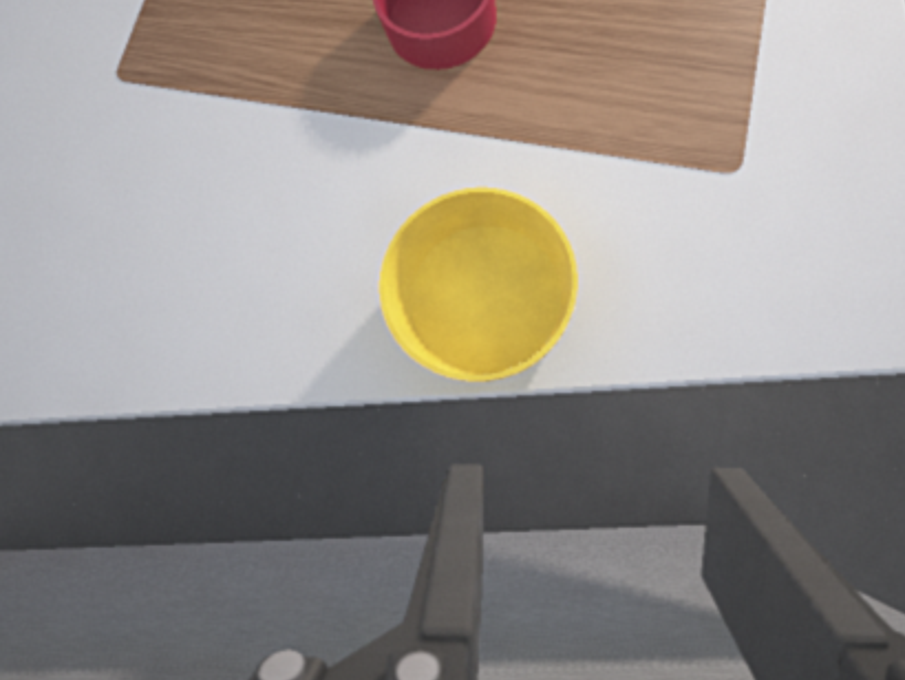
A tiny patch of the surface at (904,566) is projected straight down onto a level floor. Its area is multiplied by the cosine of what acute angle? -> approximately 0°
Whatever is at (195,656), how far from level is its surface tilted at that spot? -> approximately 90°
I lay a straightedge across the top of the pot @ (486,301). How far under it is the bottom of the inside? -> approximately 5 cm
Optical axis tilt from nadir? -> approximately 13°
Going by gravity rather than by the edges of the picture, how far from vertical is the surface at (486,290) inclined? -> approximately 90°
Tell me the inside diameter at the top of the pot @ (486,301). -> approximately 12 cm
